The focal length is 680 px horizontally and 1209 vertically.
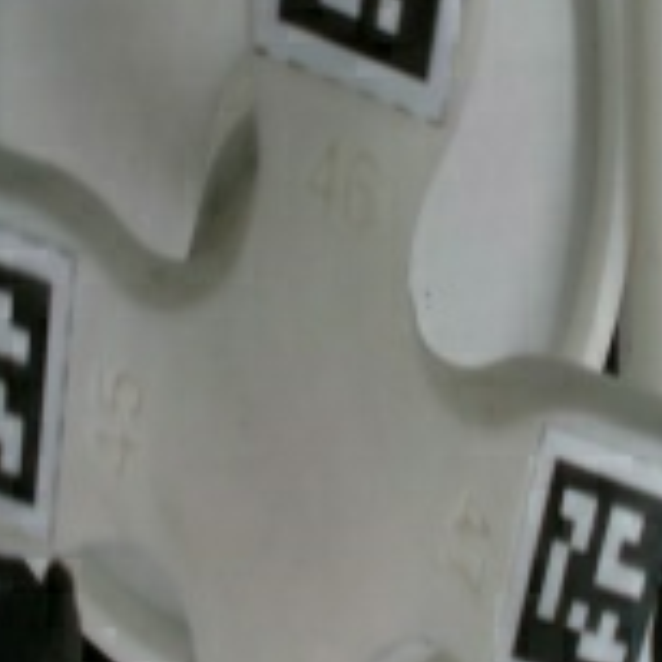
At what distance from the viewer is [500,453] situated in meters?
0.099

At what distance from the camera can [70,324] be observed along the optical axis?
0.092 metres

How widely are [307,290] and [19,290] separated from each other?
0.125 feet

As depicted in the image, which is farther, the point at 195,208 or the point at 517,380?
the point at 195,208

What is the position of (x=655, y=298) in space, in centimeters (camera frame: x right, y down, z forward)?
(9.4, -0.5, 19.8)

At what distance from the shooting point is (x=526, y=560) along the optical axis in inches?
4.03

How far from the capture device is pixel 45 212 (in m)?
0.089

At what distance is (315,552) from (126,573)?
136mm

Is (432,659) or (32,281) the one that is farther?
(432,659)

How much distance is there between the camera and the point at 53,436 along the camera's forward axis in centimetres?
9.5

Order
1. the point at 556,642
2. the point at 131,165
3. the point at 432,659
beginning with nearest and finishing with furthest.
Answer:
the point at 556,642
the point at 131,165
the point at 432,659

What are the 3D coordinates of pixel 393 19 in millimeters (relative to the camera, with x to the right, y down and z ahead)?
(8, -22, 84)

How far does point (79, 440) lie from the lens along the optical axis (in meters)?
0.095

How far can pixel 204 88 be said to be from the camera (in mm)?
194

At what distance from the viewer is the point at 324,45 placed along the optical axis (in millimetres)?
85

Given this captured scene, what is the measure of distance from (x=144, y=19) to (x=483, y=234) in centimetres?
10.7

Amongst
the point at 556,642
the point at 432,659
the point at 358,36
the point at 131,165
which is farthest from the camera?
the point at 432,659

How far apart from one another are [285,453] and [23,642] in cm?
3.8

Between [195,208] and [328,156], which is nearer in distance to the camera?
[328,156]

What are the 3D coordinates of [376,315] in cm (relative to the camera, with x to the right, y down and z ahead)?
(0.6, -0.1, 9.4)

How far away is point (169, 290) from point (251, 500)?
2.1 centimetres

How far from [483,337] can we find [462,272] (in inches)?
0.58

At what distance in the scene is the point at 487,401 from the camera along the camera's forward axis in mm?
100
